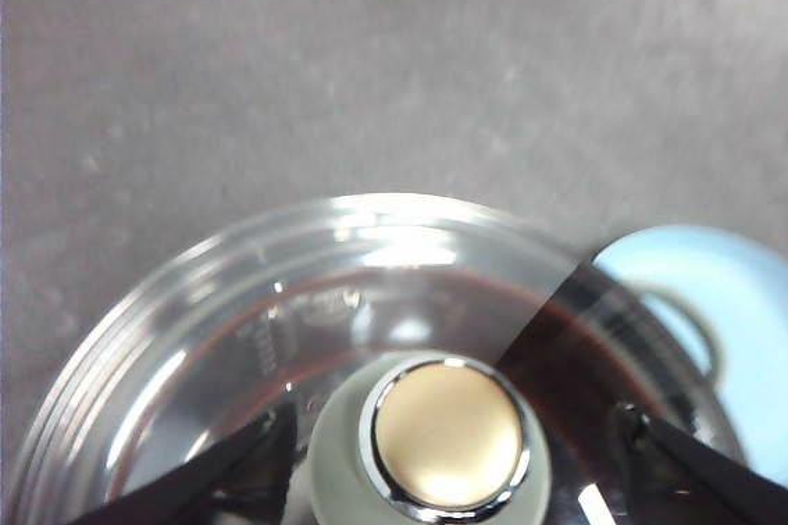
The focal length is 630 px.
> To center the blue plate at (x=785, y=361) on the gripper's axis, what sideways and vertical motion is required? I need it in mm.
It's 227 millimeters right and 125 millimeters down.
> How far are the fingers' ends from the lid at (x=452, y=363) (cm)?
I'd put it at 4.7 centimeters.
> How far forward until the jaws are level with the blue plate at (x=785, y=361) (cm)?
Around 27.8 centimeters to go.
